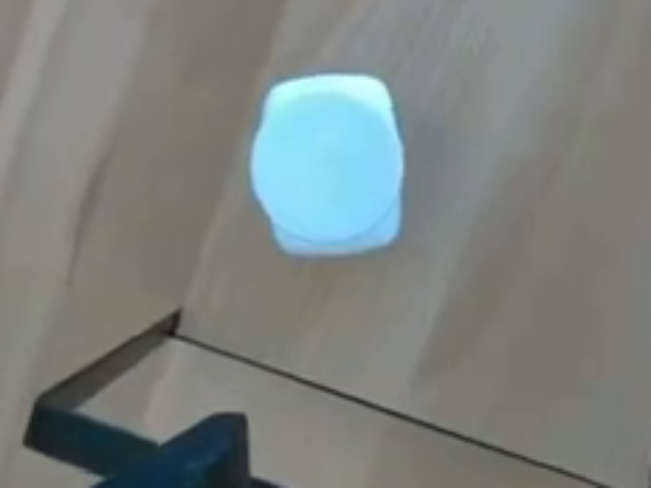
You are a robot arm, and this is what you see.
lens-to-surface at x=328, y=464 distance:
0.38 m
depth reading for the surface at x=29, y=7:
0.37 m
the surface at x=612, y=105 camera depth:
0.32 m
depth offset the surface at x=314, y=396 relative to the surface at x=305, y=246:
0.12 m
the surface at x=54, y=331 camera distance:
0.38 m
the surface at x=266, y=331 depth from viewpoint:
0.33 m
